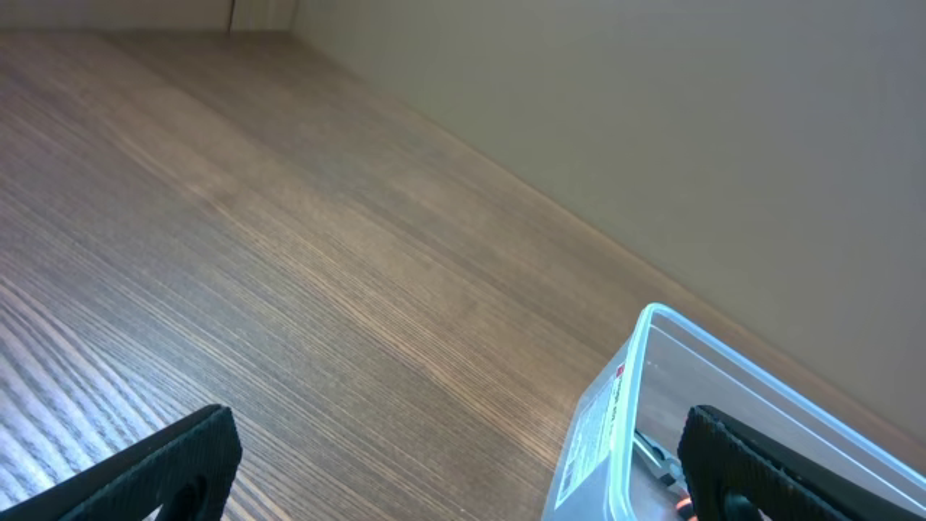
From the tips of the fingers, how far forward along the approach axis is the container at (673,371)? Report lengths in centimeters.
19.1 cm

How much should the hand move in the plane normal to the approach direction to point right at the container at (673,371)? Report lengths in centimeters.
right 14.7 cm, down 14.1 cm

